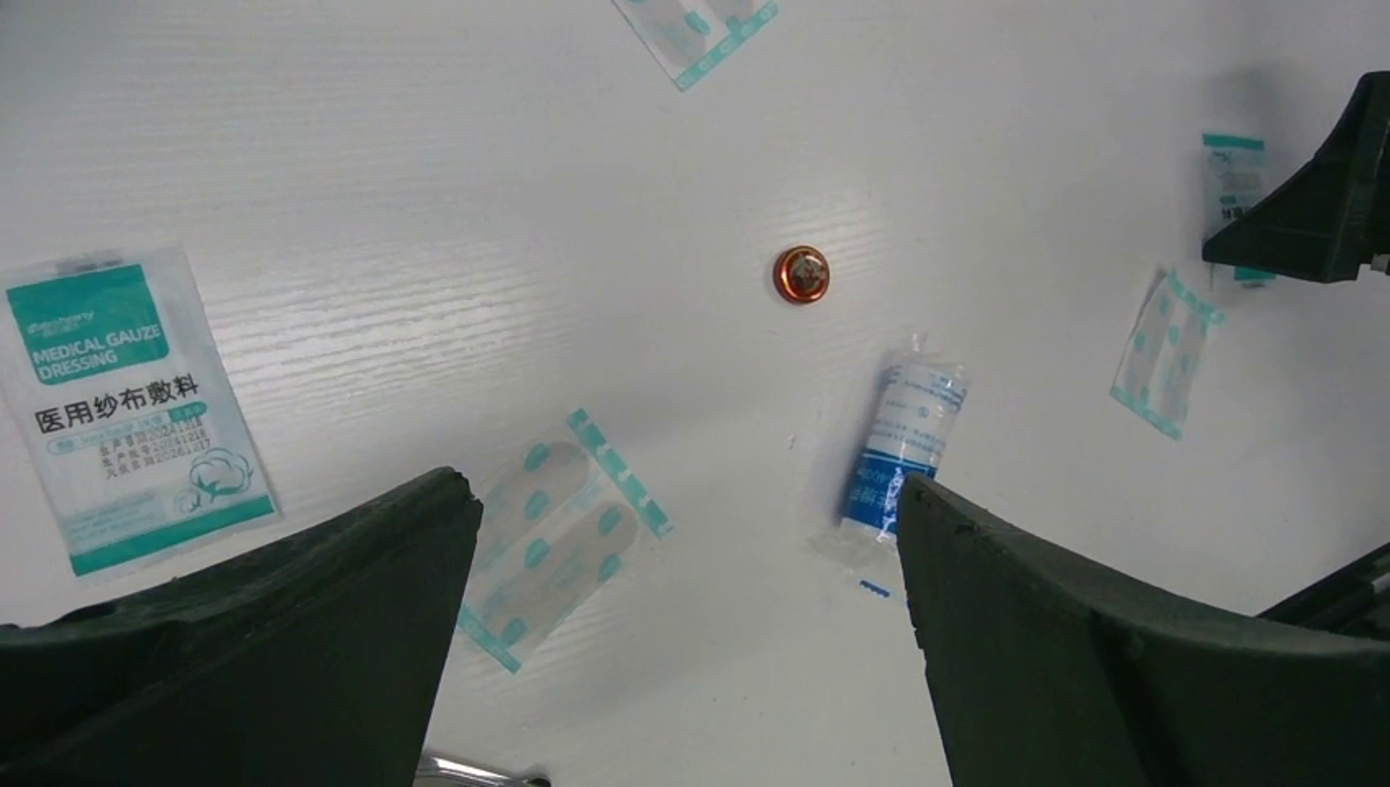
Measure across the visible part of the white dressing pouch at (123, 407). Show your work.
Actual size ≈ 9.7 cm
Opposite edges: (70, 261), (173, 544)
Size in pixels = sqrt((173 - 70)^2 + (544 - 261)^2) = 301 px
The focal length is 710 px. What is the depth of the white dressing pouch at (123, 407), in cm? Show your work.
Depth = focal length * actual size / size in pixels = 710 * 9.7 / 301 = 22.9 cm
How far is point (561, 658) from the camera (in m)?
0.28
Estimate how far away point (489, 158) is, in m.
0.27
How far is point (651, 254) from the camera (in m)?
0.30
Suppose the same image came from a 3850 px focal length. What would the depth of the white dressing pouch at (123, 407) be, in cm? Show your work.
Depth = focal length * actual size / size in pixels = 3850 * 9.7 / 301 = 124.1 cm
